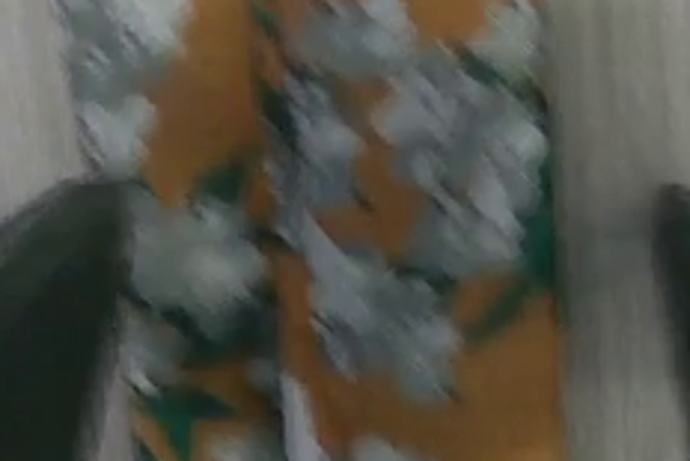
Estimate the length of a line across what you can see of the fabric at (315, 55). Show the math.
True size ~ 5.6 cm
Opposite edges: (76, 88), (539, 26)
Size in the image = sqrt((539 - 76)**2 + (88 - 26)**2) = 467 px
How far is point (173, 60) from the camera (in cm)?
14.0
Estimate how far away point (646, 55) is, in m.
0.147
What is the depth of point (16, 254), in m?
0.115
